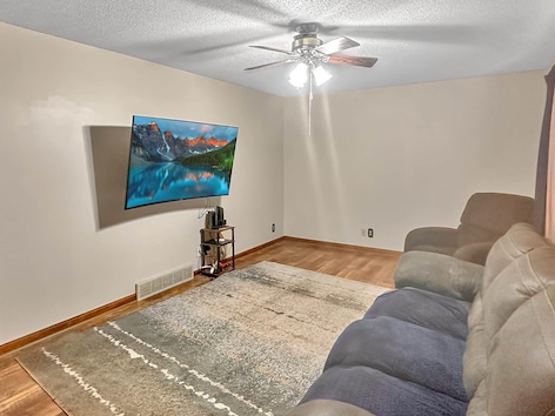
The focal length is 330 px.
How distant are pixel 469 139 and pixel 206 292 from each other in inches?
142

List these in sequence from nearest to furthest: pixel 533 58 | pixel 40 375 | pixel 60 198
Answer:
1. pixel 40 375
2. pixel 60 198
3. pixel 533 58

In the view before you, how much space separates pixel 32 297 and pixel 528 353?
10.0 ft

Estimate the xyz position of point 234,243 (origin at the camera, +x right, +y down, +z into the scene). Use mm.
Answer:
(-586, 469, 4529)

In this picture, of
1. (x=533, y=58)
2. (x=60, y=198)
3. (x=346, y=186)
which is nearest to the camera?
(x=60, y=198)

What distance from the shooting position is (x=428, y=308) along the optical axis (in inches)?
77.2

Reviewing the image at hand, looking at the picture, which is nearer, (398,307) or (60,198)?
(398,307)

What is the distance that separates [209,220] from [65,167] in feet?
5.62

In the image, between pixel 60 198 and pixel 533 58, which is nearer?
pixel 60 198

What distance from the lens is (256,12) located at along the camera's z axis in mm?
2077

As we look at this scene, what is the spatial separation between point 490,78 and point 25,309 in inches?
206

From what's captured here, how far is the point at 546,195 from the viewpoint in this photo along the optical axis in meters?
2.71

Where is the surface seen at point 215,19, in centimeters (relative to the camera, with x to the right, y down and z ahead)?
(-42, -129, 218)

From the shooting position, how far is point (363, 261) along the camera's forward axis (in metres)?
4.57

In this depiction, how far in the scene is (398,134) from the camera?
4.58m

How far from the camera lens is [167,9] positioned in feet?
6.66

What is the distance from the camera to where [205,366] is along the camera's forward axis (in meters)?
2.31

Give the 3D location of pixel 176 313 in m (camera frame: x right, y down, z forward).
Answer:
(-0.91, 0.93, 3.04)

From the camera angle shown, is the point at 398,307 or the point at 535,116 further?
the point at 535,116

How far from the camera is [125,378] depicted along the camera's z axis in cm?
216

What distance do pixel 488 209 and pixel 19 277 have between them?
13.1ft

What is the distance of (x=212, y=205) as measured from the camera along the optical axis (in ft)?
13.8

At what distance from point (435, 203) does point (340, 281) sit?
5.74 feet
